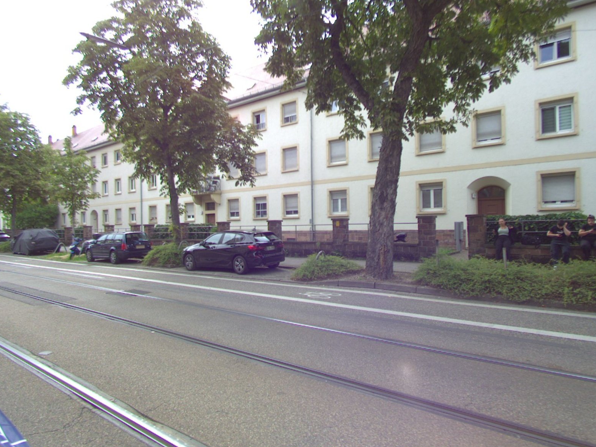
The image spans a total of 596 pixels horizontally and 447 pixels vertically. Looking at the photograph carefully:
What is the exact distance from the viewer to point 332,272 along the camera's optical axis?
35.7 feet

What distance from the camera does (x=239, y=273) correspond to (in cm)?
1247

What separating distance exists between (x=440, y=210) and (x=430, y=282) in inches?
452

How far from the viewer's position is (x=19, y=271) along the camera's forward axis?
15.6m

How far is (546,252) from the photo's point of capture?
11375 millimetres

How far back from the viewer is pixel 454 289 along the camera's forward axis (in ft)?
26.8

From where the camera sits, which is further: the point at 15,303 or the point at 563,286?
the point at 15,303

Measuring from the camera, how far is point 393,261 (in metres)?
9.96

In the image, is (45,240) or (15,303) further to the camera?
(45,240)

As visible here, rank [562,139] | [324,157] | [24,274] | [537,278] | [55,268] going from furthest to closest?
[324,157], [55,268], [562,139], [24,274], [537,278]

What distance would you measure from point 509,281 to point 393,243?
2.84m

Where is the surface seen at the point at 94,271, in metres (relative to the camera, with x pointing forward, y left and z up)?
(15.92, 8.63, -1.97)

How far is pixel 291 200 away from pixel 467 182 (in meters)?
10.8

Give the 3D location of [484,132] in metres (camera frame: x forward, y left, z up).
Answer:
(18.03, -8.75, 4.15)

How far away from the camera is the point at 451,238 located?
61.5 feet

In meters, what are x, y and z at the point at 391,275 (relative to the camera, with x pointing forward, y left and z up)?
(9.87, -2.40, -1.30)

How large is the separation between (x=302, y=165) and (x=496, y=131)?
36.2 feet

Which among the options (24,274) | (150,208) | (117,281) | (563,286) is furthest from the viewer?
(150,208)

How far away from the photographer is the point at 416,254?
13688mm

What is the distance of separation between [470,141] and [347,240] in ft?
26.1

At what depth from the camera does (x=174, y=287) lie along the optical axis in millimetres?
10211

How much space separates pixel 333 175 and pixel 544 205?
35.1ft

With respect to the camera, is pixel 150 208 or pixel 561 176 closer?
pixel 561 176
